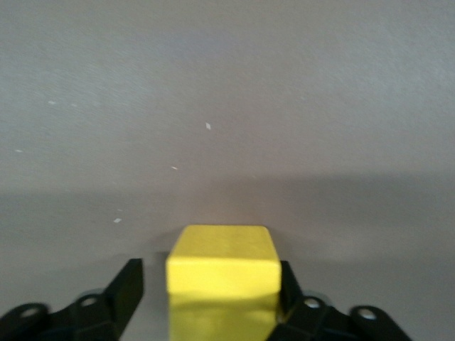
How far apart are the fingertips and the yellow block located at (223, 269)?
5.1 cm.
